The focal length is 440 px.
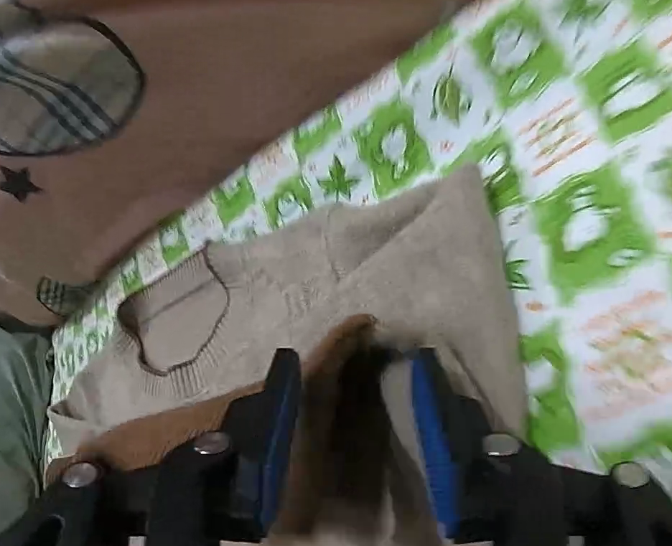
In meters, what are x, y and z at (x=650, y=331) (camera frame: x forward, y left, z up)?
(0.115, -0.100, -0.020)

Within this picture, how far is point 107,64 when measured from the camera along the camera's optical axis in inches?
9.18

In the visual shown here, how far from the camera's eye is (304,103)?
272mm

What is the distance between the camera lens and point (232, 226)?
1.020 feet

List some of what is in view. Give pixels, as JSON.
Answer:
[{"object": "sweater", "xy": [329, 263]}]

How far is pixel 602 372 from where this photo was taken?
0.124 metres

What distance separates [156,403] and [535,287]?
11.46 inches

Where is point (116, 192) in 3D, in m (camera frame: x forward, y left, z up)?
(0.332, 0.183, 0.064)

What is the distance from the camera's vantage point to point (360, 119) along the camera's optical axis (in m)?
0.243

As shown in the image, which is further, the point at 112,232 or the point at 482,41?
the point at 112,232

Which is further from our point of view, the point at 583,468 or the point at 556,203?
the point at 556,203

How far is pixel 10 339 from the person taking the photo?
1.843 ft

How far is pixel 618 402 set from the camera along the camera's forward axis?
0.386 ft

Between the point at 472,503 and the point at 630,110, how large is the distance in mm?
155

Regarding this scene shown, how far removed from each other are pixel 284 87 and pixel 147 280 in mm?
222

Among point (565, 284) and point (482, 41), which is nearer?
point (565, 284)

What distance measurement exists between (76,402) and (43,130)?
0.284 meters

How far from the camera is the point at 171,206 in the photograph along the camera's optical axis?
1.157 ft
